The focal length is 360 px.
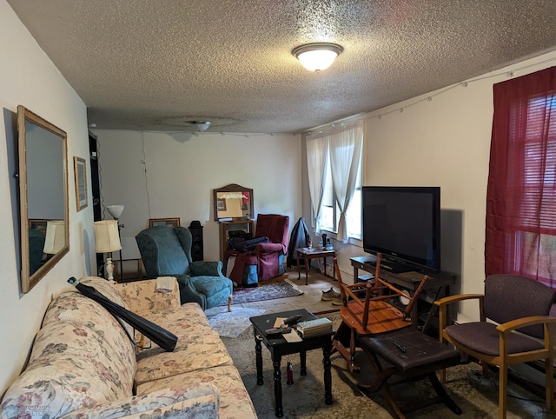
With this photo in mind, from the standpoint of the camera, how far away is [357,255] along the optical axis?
4789 millimetres

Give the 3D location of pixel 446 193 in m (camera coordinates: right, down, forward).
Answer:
(1.58, -0.15, 3.34)

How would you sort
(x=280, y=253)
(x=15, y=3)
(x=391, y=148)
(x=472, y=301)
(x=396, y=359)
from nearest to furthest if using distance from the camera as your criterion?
(x=15, y=3) < (x=396, y=359) < (x=472, y=301) < (x=391, y=148) < (x=280, y=253)

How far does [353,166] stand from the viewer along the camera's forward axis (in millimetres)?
4711

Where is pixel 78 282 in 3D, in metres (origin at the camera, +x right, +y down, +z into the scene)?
(-1.22, 0.45, 2.19)

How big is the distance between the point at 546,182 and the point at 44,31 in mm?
3170

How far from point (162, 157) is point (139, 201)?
0.77m

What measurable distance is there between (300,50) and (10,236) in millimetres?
1794

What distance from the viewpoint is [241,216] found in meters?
5.99

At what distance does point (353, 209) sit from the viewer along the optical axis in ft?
16.0

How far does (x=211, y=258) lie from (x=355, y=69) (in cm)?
410

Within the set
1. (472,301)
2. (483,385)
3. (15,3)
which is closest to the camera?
(15,3)

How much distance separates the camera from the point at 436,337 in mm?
3363

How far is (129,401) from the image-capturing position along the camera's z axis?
1248mm

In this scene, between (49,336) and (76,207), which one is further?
(76,207)

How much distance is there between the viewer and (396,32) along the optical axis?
78.6 inches

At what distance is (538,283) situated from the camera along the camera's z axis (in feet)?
7.75

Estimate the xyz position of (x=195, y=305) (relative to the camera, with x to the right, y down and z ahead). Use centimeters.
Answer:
(-72, 84, 312)

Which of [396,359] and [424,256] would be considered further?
[424,256]

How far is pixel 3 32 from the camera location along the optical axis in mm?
1464

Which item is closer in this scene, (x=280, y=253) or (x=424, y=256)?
(x=424, y=256)

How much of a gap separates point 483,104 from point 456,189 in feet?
2.43

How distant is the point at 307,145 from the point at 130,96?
324 centimetres
